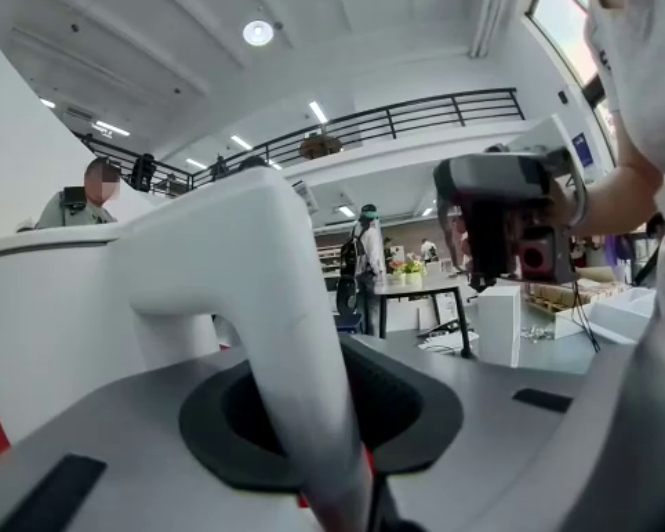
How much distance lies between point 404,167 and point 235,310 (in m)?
3.76

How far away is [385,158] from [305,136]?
1959 millimetres

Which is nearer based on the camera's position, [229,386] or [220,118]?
[229,386]

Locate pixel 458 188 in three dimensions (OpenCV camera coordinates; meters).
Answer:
(0.080, -0.047, 0.115)

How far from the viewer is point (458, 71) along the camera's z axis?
2851 millimetres

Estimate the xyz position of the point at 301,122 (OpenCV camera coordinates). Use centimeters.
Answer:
(-73.5, -354.1, 438.2)

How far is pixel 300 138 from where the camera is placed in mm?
4020

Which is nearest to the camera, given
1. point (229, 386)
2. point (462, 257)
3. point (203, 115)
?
point (229, 386)

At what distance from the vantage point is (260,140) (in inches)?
189.60

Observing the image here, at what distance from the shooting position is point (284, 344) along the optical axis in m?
0.07

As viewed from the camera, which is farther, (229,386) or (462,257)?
(462,257)

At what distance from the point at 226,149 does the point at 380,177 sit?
14.647 ft

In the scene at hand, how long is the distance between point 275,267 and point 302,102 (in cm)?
541.7

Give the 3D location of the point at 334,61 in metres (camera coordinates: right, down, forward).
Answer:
(0.118, -4.248, 3.163)

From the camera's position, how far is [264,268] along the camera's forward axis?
69 mm

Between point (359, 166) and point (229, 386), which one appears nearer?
point (229, 386)

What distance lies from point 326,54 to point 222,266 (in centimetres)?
527.3

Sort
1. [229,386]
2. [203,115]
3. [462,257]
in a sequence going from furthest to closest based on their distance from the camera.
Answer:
[203,115] > [462,257] > [229,386]

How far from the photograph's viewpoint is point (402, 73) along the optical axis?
10.320 ft

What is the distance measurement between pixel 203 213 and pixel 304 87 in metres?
5.30

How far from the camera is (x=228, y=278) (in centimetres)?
7.0

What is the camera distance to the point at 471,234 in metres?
0.14

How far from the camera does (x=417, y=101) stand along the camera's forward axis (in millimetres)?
3040
